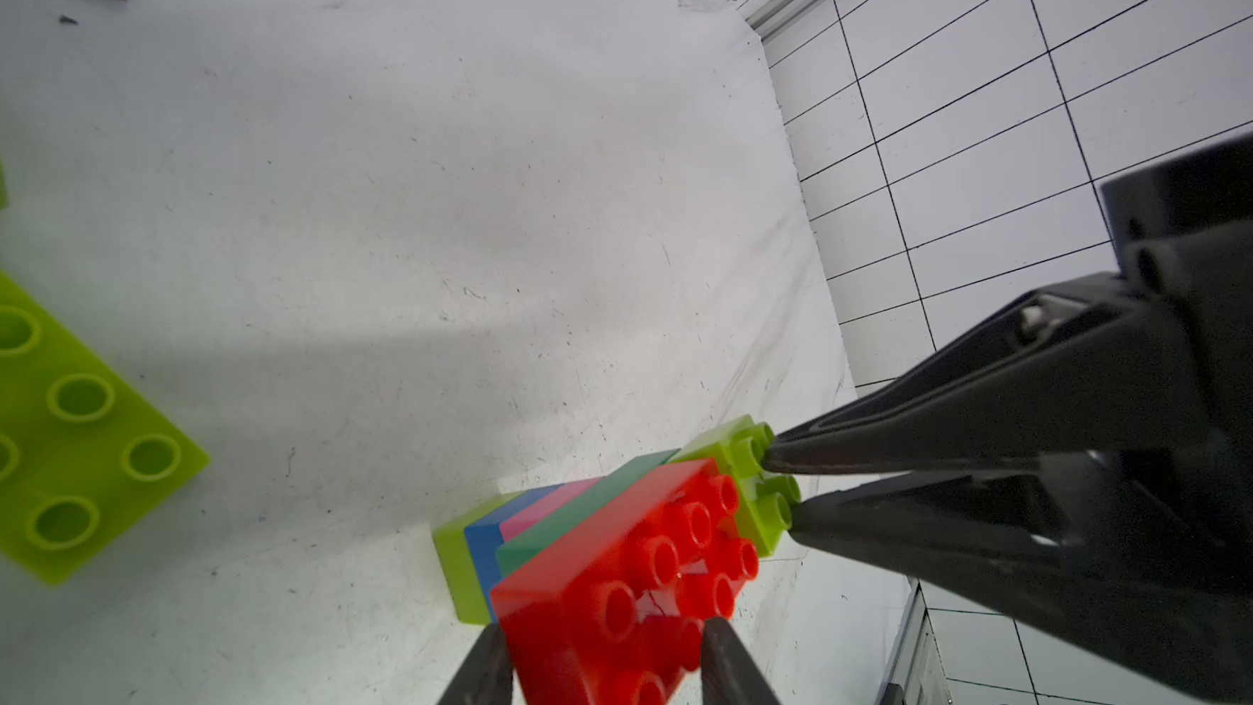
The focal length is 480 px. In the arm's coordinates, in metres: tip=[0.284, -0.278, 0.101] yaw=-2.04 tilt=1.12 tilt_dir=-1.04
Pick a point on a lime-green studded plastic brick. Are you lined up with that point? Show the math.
Lime-green studded plastic brick: at (32, 447)
Going straight down, the gripper lands at: (597, 638)
Gap right in the picture ≈ -0.086 m
Gap up in the picture ≈ 0.032 m
Picture right, in the arm's axes = (cos(yaw), sin(yaw)) = (cos(-2.04), sin(-2.04)) = (-0.452, -0.892)
Picture up, in the arm's axes = (-sin(yaw), cos(yaw)) = (0.892, -0.452)
Move = gap right × picture right + gap up × picture up = -0.086 × (-0.452, -0.892) + 0.032 × (0.892, -0.452) = (0.067, 0.062) m
Goal = tip + move = (0.284, -0.278) + (0.067, 0.062) = (0.351, -0.216) m
Distance to move = √(0.067² + 0.062²) = 0.091 m
Lined up (within 0.02 m)? 0.091 ≥ 0.02, so no
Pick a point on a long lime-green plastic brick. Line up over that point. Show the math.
Long lime-green plastic brick: at (452, 548)
Going straight down, the gripper lands at: (597, 638)
Gap right in the picture ≈ 0.011 m (as if seen from straight overhead; perspective puts the point's pixel left of the landing spot)
Gap up in the picture ≈ 0.019 m
Picture right, in the arm's axes = (cos(yaw), sin(yaw)) = (cos(-2.04), sin(-2.04)) = (-0.452, -0.892)
Picture up, in the arm's axes = (-sin(yaw), cos(yaw)) = (0.892, -0.452)
Move = gap right × picture right + gap up × picture up = 0.011 × (-0.452, -0.892) + 0.019 × (0.892, -0.452) = (0.012, -0.018) m
Goal = tip + move = (0.284, -0.278) + (0.012, -0.018) = (0.296, -0.296) m
Distance to move = √(0.012² + (-0.018)²) = 0.022 m
Already lined up (within 0.02 m)? 0.022 ≥ 0.02, so no
